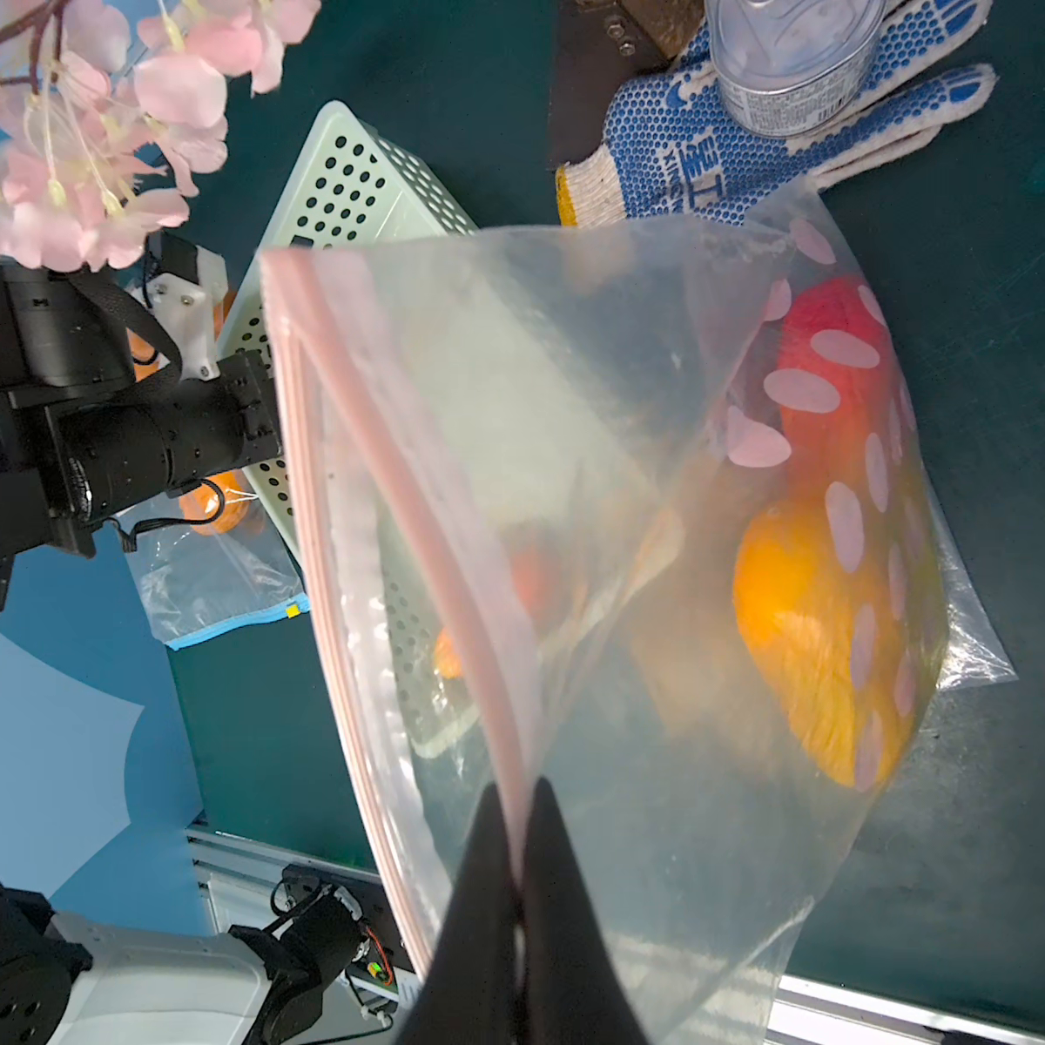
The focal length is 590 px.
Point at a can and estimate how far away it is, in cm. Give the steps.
Location: (791, 52)
Opposite edges: (714, 68), (869, 68)
Apparent size = 869 − 714 = 155 px
Physical size ≈ 6.6 cm
Distance = focal length × physical size / apparent size = 590 × 6.6 / 155 = 25.1 cm
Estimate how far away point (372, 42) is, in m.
0.443
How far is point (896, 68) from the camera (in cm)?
27.6
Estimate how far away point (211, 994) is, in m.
0.444
